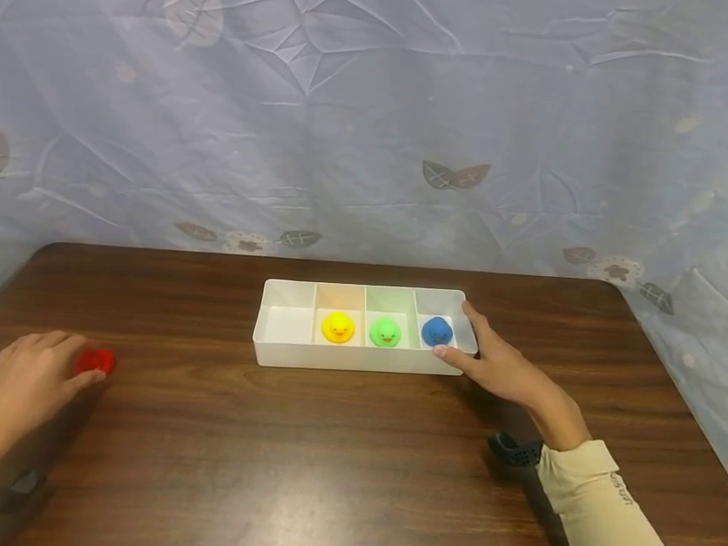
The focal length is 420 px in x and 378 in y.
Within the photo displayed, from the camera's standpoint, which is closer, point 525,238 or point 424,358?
point 424,358

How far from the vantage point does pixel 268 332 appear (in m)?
0.53

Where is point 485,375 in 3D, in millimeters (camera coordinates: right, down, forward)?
(141, 131, 493)

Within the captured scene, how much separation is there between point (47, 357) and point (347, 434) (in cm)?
34.4

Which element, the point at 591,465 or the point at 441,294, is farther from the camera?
the point at 441,294

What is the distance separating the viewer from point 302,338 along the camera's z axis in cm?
53.5

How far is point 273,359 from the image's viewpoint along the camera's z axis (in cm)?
55.1

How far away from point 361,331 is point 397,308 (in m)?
0.07

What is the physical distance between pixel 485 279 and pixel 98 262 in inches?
26.30

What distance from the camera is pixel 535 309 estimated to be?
0.71m

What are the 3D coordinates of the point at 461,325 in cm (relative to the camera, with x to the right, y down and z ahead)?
(14.7, 8.7, 63.7)

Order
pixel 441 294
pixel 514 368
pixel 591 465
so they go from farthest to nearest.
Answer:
pixel 441 294 → pixel 514 368 → pixel 591 465

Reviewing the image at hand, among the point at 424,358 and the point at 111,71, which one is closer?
the point at 111,71

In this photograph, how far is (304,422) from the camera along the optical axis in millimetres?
519

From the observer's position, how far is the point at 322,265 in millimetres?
774

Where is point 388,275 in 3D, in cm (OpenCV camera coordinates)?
(4.5, 0.5, 76.0)

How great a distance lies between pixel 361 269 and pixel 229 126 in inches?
14.87

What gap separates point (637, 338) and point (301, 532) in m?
0.59

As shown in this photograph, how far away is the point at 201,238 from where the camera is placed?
2.244 ft

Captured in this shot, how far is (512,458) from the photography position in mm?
451

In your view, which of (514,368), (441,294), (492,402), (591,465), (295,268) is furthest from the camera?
(295,268)

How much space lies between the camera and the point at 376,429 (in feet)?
1.72

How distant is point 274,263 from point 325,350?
26.2 cm
